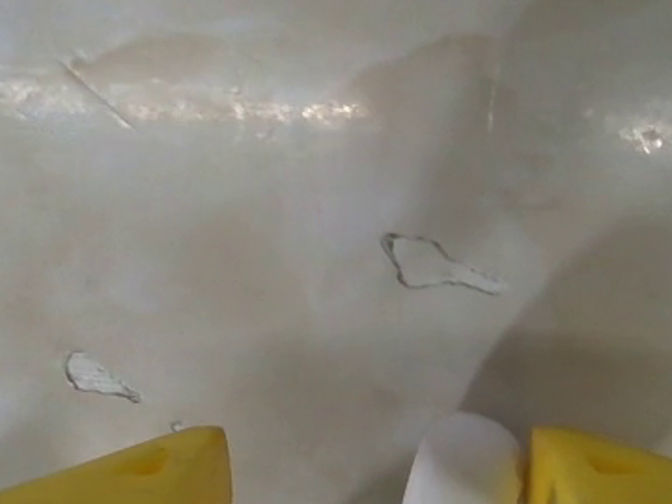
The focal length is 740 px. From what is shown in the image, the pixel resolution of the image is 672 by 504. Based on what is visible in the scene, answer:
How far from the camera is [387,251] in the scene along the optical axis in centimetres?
10.0

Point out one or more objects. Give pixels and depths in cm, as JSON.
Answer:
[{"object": "white earbud", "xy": [465, 497], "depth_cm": 9.7}]

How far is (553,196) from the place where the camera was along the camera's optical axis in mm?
94

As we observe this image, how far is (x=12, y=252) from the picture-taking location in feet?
0.359

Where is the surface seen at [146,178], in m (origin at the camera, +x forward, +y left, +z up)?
(0.103, 0.026, 0.010)

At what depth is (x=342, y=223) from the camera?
3.94 inches

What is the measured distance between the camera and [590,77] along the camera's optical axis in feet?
0.296

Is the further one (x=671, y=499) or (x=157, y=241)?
(x=157, y=241)

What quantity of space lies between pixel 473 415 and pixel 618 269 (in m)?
0.028

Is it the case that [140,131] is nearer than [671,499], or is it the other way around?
[671,499]

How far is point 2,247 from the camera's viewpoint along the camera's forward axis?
0.359 ft

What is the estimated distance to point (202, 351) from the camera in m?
0.108

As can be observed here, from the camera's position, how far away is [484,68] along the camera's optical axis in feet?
0.303

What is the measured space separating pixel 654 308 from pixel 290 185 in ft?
0.168

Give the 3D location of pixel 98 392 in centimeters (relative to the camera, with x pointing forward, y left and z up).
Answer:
(11.2, 3.5, -2.1)

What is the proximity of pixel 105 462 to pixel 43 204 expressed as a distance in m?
0.042

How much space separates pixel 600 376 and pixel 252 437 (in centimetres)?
5.0
